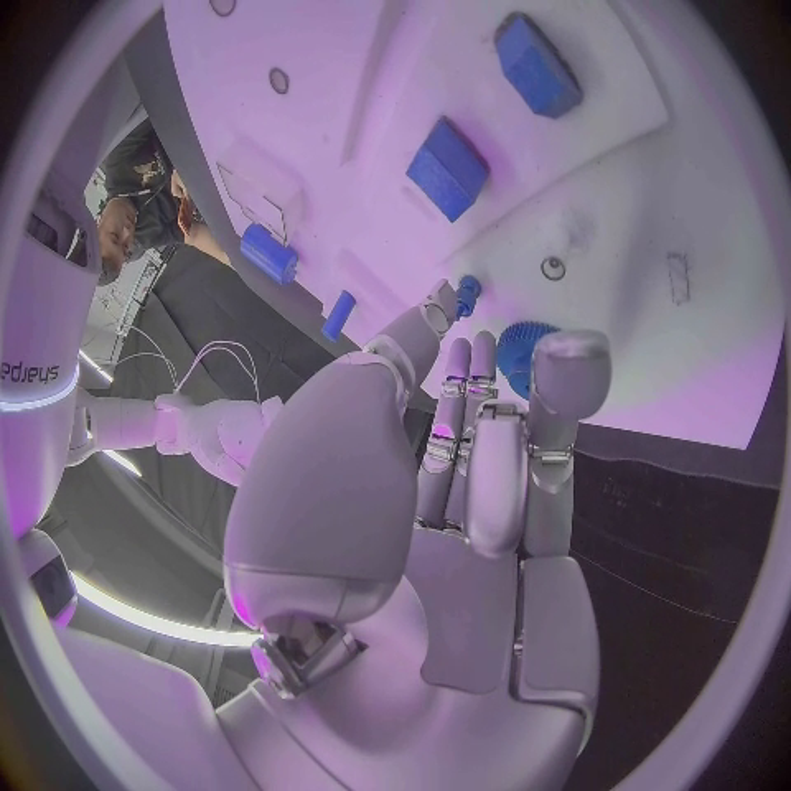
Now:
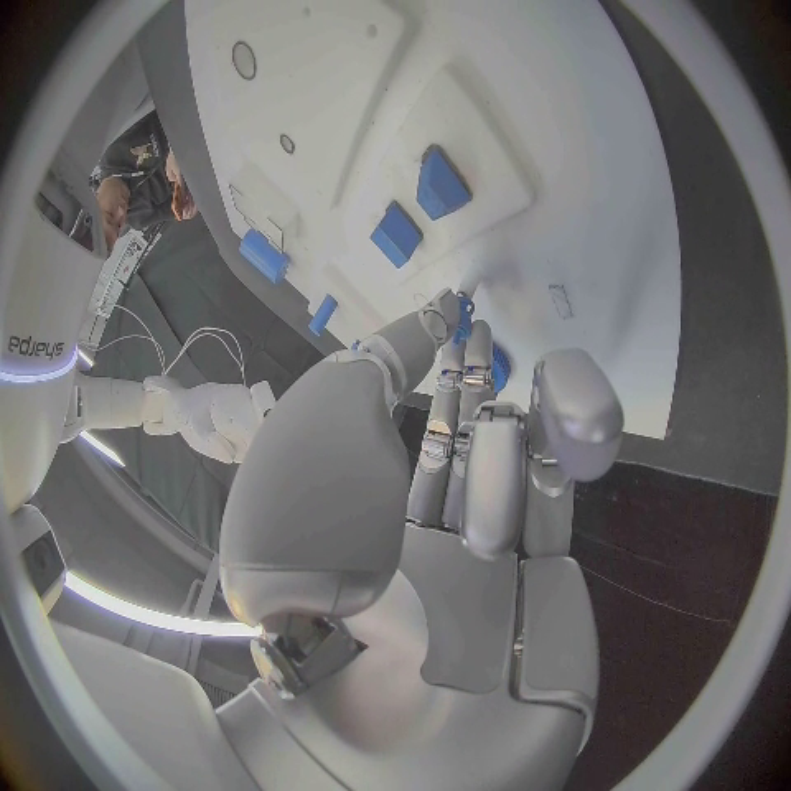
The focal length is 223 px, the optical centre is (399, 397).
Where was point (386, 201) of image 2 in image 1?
[429, 123]
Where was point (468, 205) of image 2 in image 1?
[576, 110]
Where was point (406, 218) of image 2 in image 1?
[462, 143]
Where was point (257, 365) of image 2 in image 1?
[276, 378]
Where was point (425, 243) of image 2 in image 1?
[494, 182]
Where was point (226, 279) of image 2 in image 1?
[241, 292]
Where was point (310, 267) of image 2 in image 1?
[321, 260]
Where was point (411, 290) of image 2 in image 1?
[457, 270]
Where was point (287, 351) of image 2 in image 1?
[306, 361]
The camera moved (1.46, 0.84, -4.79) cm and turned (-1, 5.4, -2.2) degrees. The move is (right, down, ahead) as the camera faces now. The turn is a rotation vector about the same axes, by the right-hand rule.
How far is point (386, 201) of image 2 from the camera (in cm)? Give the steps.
Match in image 1: (429, 123)
Lens distortion: too large to triangulate
Depth: about 10.2 cm
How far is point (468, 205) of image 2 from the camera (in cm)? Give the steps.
Match in image 1: (576, 110)
Lens distortion: too large to triangulate
Depth: about 8.0 cm
